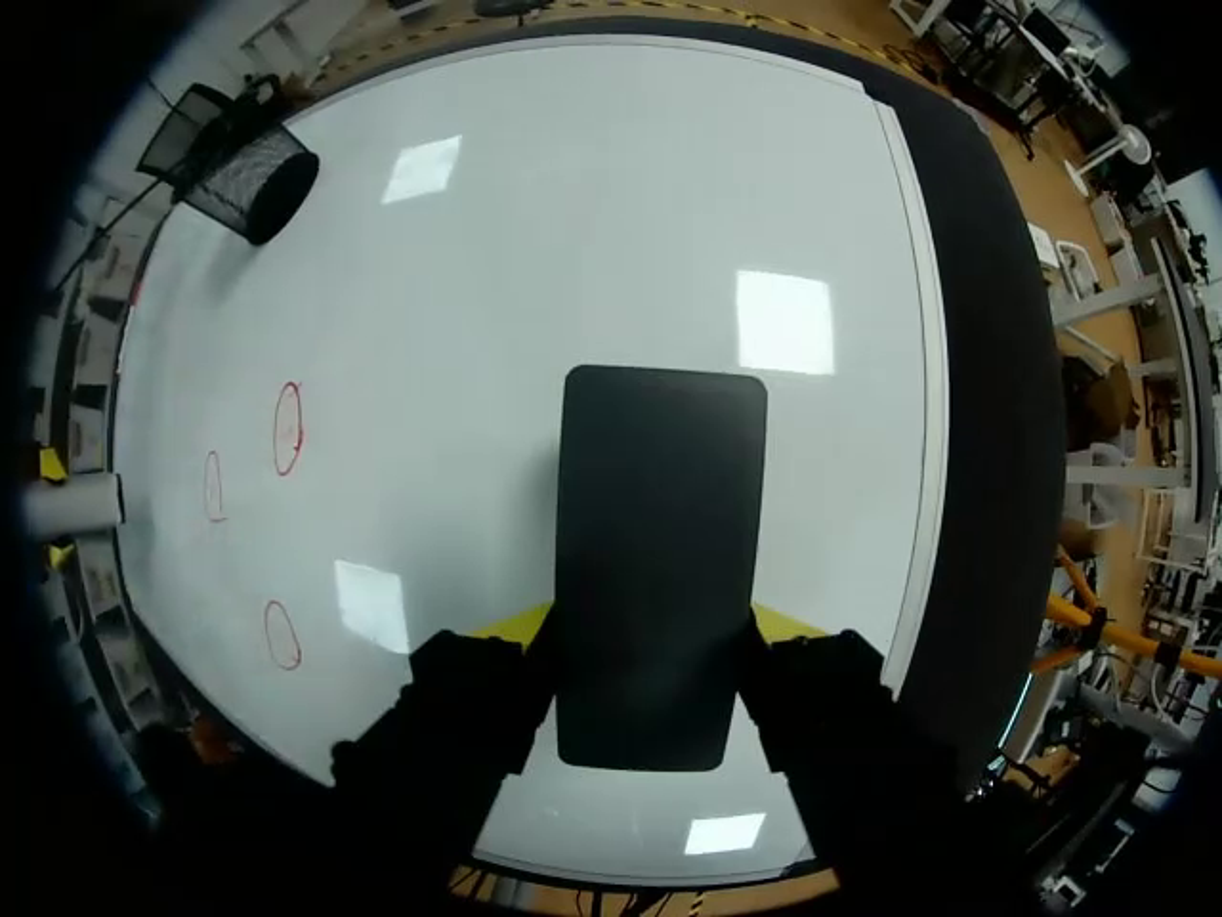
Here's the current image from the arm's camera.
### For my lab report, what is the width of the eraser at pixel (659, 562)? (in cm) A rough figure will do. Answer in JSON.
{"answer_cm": 5}

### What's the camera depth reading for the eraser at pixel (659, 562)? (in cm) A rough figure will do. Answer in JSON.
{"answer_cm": 9}

